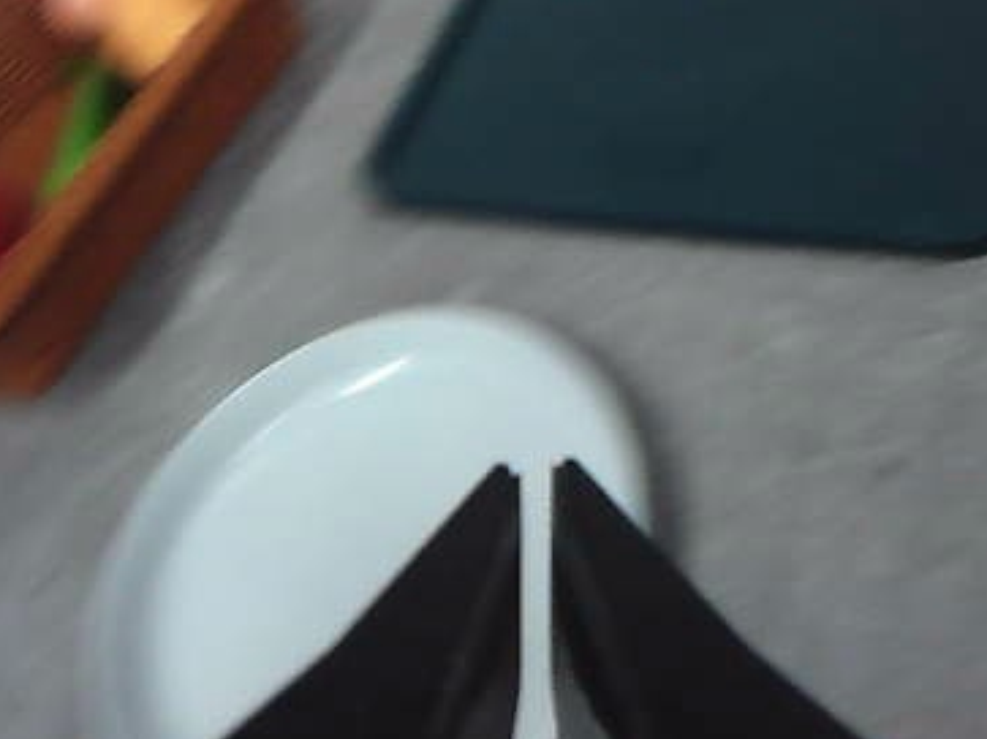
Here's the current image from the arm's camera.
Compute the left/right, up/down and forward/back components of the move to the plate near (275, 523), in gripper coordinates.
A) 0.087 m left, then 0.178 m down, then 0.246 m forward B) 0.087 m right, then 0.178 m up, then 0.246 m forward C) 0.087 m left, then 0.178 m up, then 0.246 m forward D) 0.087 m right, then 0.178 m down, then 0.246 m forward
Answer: A) 0.087 m left, then 0.178 m down, then 0.246 m forward
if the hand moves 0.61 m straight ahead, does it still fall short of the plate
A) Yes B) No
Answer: B) No
